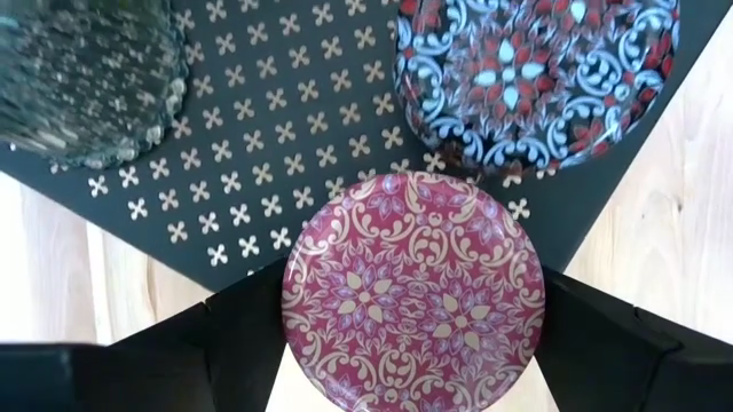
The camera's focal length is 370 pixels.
Tell me the distance from the viewpoint to pixel x=646, y=306.
(a) 47.9 cm
(b) 87.7 cm
(c) 26.2 cm
(d) 14.3 cm
c
What's the depth of pixel x=202, y=224 in this frame?
(a) 7.1 cm
(b) 12.7 cm
b
Between pixel x=202, y=224 and pixel x=317, y=308, what's the distance?
(a) 3.5 cm
(b) 1.9 cm
(c) 6.4 cm
(d) 11.9 cm
c
pixel x=317, y=308 vs pixel x=509, y=196, which is further away
(a) pixel x=317, y=308
(b) pixel x=509, y=196
b
